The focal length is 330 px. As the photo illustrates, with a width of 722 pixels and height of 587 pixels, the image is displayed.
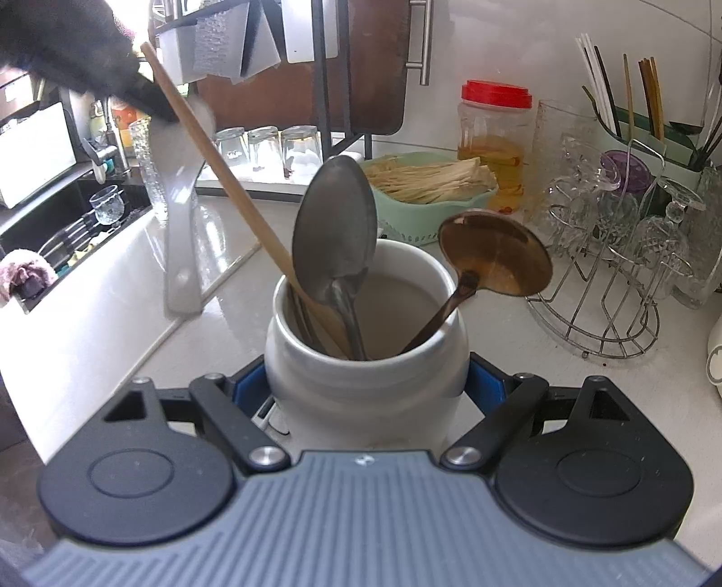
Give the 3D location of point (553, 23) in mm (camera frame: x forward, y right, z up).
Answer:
(293, 249, 340)

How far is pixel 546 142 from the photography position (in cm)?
34.7

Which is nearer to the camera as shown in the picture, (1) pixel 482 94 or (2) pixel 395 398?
(2) pixel 395 398

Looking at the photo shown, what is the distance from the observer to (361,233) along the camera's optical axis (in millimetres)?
101

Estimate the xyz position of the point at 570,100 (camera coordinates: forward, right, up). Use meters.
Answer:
(0.350, 0.282, 0.246)

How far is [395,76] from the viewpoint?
378 mm

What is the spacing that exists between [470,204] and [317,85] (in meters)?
0.210

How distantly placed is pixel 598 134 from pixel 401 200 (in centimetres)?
25.4

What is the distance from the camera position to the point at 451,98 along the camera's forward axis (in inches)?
16.72

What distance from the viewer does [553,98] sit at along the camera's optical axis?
1.183 feet

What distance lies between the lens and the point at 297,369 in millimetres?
92

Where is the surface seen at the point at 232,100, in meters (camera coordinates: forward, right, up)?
(0.457, -0.218, 0.290)

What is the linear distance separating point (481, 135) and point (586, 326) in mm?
255

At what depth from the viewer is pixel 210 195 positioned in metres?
0.482

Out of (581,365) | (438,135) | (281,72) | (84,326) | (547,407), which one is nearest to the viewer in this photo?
(547,407)

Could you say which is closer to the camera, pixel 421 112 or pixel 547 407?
pixel 547 407

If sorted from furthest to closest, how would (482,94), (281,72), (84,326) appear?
(281,72)
(482,94)
(84,326)

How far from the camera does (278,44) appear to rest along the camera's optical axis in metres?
0.335

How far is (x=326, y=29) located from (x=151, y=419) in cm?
41.0

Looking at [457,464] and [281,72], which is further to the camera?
[281,72]

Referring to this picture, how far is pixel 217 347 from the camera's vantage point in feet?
0.834

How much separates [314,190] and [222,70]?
41.1 centimetres

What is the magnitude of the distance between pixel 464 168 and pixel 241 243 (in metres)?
0.260
